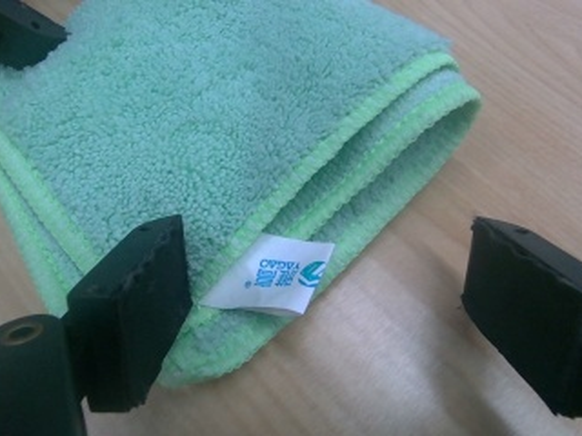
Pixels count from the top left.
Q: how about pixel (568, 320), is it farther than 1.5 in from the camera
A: Yes
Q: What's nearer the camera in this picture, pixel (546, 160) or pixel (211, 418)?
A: pixel (211, 418)
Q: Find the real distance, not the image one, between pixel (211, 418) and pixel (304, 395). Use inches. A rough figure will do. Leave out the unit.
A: 1
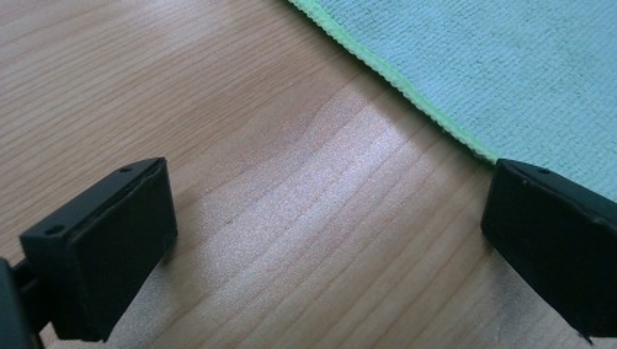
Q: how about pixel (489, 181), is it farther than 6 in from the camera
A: No
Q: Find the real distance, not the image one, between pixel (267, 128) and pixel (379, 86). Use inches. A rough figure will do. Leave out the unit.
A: 2
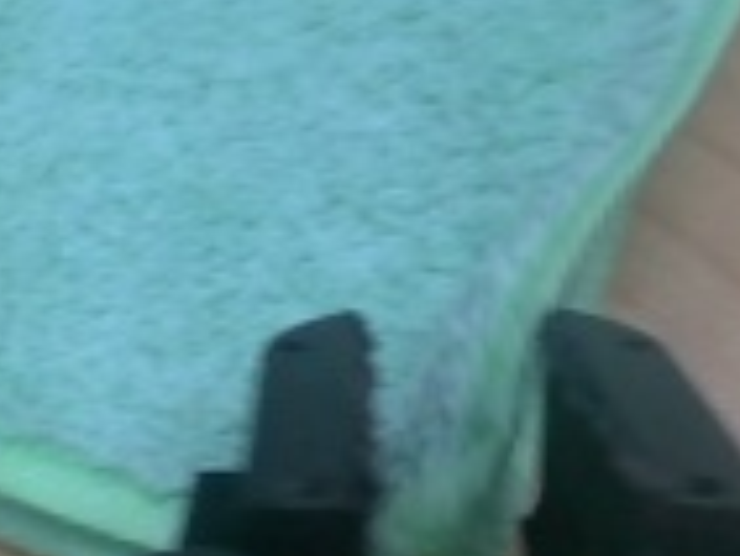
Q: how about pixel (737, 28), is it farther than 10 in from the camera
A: No
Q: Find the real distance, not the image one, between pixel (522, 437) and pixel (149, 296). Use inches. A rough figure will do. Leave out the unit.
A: 2
